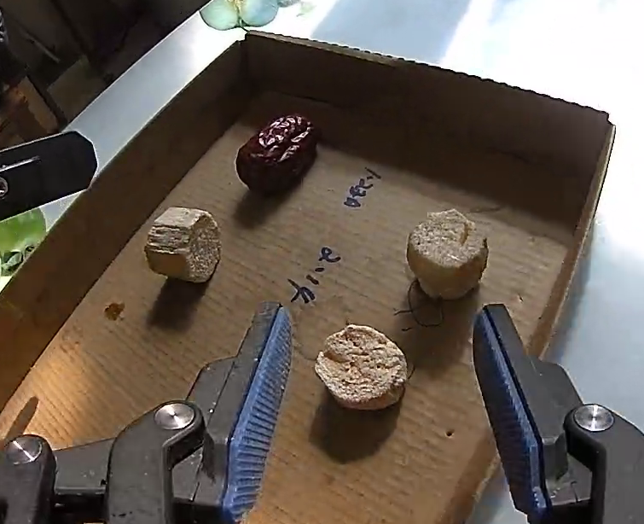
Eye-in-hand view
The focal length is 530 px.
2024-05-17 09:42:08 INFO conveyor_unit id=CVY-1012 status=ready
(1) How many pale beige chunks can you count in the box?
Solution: There are three pale beige chunks in the box.
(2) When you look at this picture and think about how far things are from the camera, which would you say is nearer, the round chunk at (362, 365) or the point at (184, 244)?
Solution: The round chunk.
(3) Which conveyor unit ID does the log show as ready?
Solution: CVY-1012
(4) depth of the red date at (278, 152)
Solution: Approx. 22.8 cm.
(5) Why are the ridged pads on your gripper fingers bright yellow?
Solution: They're blue, not yellow.
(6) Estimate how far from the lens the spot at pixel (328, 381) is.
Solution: Approx. 16.7 cm.
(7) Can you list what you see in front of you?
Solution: I see a shallow cardboard box with a wrinkled dark red fruit and some pale beige chunks in it, plus gripper fingers on a shiny table.
